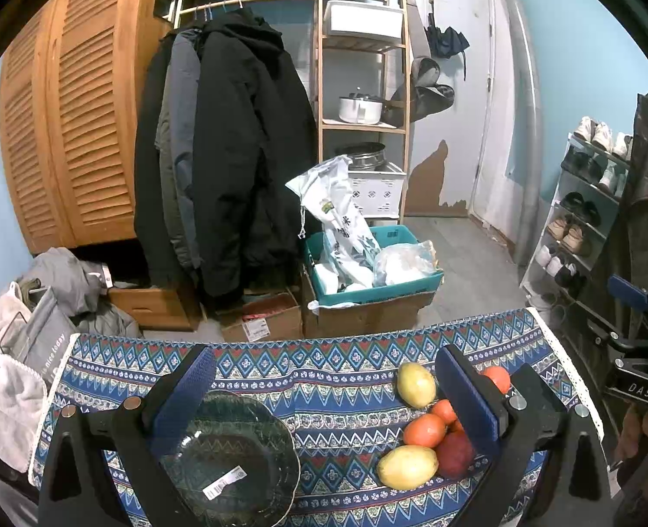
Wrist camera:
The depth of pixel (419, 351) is 460 millimetres.
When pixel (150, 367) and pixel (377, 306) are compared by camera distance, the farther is pixel (377, 306).
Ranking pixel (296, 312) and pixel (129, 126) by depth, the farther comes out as pixel (296, 312).
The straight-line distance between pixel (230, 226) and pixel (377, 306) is 423 millimetres.
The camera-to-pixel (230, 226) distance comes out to 608 millimetres.
